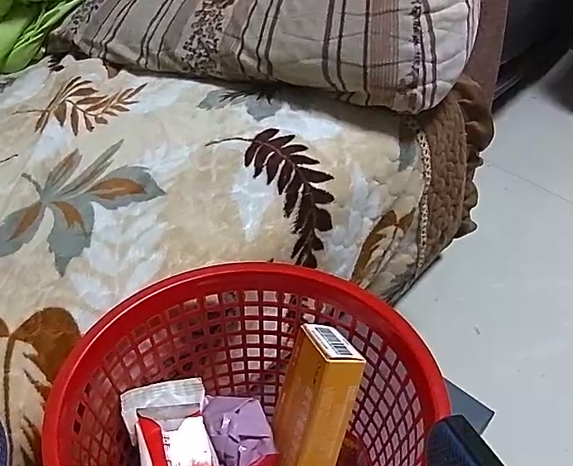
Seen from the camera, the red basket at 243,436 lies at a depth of 11.5 in.
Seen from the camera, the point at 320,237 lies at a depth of 16.5 in.
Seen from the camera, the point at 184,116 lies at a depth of 19.8 in.
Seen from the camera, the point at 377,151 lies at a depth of 18.5 in.
